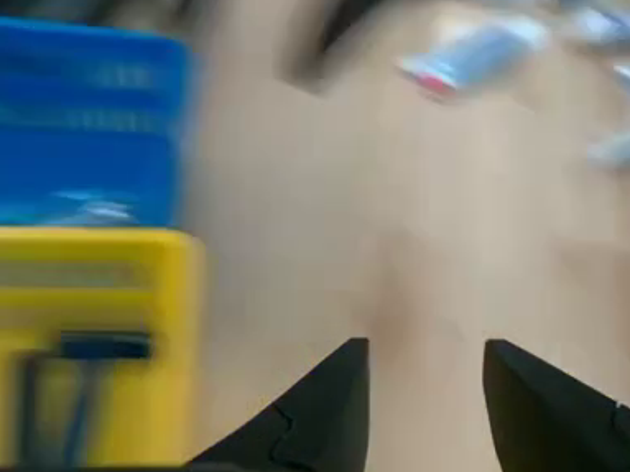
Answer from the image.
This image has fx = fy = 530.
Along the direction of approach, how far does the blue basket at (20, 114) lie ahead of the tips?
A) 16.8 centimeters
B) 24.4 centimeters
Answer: A
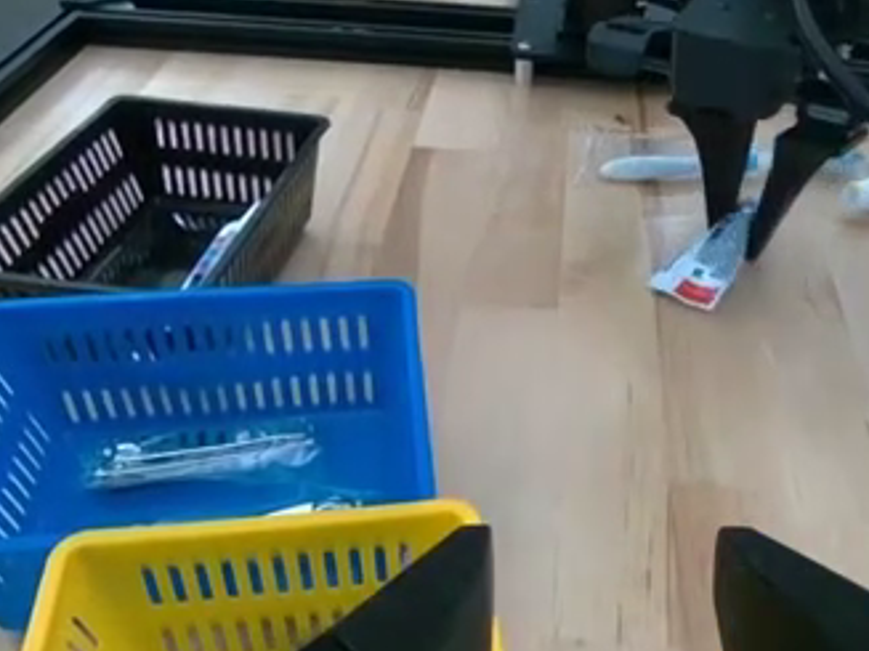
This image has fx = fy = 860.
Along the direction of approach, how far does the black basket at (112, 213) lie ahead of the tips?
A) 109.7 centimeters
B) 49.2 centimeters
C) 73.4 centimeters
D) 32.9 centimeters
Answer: D
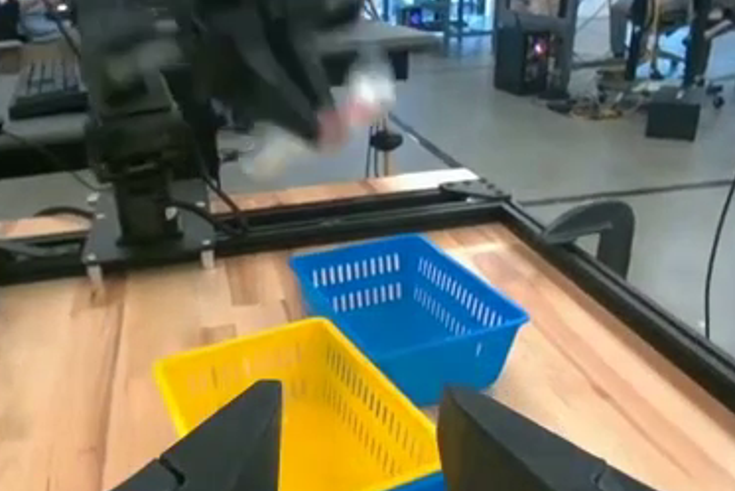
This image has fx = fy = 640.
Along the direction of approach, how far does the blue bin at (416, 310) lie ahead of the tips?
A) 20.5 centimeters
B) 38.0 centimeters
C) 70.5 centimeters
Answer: B
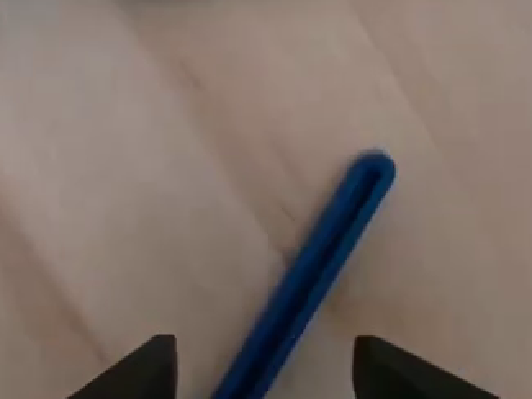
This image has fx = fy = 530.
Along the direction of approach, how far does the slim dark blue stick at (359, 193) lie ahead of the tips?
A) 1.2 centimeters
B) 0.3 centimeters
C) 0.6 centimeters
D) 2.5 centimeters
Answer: D
